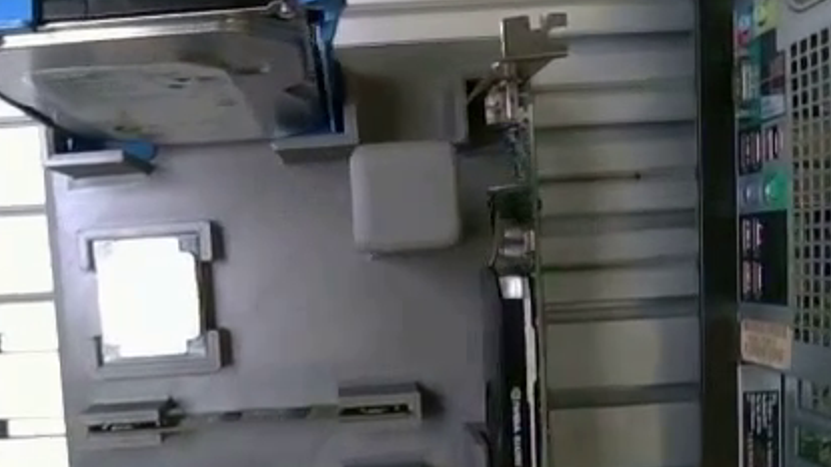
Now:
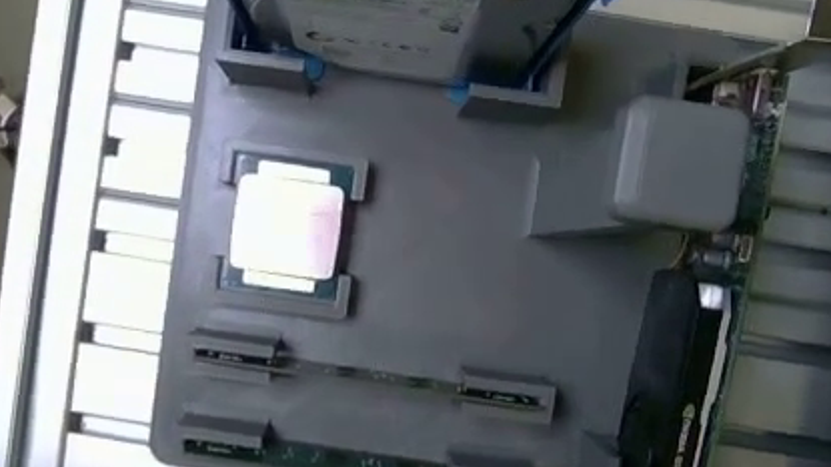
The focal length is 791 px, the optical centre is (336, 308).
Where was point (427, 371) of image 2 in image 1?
[309, 400]
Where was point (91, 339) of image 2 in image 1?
[4, 434]
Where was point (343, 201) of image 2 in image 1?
[194, 263]
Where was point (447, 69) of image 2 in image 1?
[253, 128]
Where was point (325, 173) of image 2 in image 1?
[173, 242]
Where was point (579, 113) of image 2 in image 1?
[393, 137]
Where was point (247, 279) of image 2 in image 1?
[124, 352]
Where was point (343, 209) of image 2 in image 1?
[196, 270]
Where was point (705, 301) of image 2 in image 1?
[509, 292]
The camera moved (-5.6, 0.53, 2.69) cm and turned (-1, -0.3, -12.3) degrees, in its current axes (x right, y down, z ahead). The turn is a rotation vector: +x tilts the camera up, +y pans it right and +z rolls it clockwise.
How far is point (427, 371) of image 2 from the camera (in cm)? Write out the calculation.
Same point in image 1: (309, 400)
Lens distortion: small
With the camera's turn undone = (309, 400) rotated by (1, 0.3, 12.3) degrees = (296, 379)
Shift in x = 296 − 427 = -131 px
Pixels from centre = 296 − 336 = -40 px
Depth = (focal length × move right − pixels from centre × move ahead) ÷ shift = (791 × (-5.6) − (-40) × 2.69) ÷ (-131) = (-4429.6 − (-107.6)) ÷ (-131) = -4322 ÷ (-131) = 33.0 cm
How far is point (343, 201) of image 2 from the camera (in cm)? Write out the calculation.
Same point in image 1: (194, 263)
Lens distortion: small
With the camera's turn undone = (194, 263) rotated by (1, 0.3, 12.3) degrees = (212, 220)
Shift in x = 212 − 343 = -131 px
Pixels from centre = 212 − 336 = -124 px
Depth = (focal length × move right − pixels from centre × move ahead) ÷ shift = (791 × (-5.6) − (-124) × 2.69) ÷ (-131) = (-4429.6 − (-333.56)) ÷ (-131) = -4096.04 ÷ (-131) = 31.3 cm
